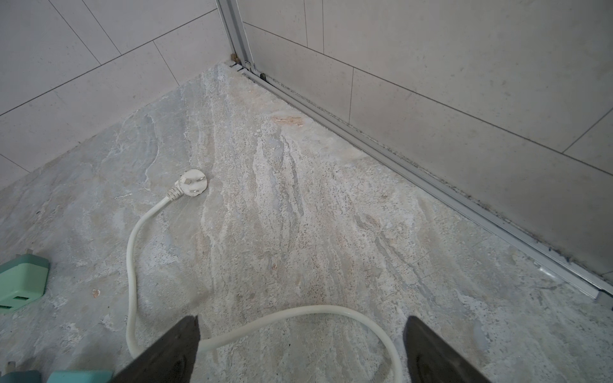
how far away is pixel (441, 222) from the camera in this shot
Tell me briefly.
It's about 8.6 in away.
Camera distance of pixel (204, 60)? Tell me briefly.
18.6 in.
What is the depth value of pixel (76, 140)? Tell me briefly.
16.2 in.
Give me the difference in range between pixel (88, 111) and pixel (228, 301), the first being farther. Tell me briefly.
by 7.4 in
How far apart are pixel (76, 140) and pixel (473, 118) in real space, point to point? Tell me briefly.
Around 24.9 in.
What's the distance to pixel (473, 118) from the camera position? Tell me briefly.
8.8 in or so.
